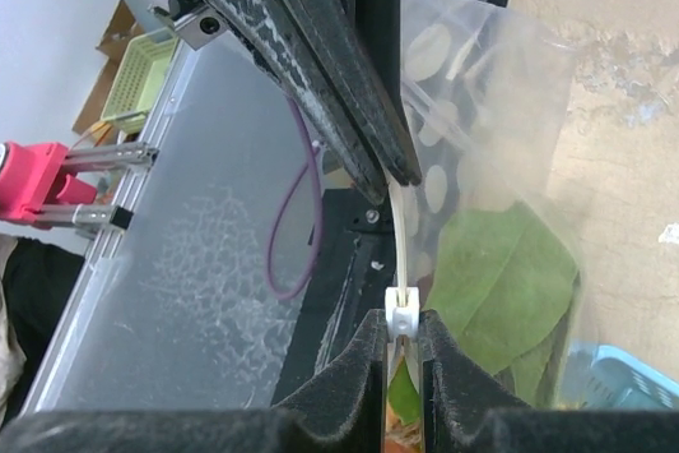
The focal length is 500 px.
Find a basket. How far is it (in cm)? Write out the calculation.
Location: (148, 55)
Opposite edges: (120, 129), (157, 32)
Apparent span = √((157 - 120)² + (129 - 32)²) = 104 px
Real span ≈ 30.5 cm
Depth = focal length × real span / apparent span = 500 × 30.5 / 104 = 146.6 cm
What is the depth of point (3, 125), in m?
2.144
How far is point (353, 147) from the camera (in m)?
0.113
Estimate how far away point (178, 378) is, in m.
0.565
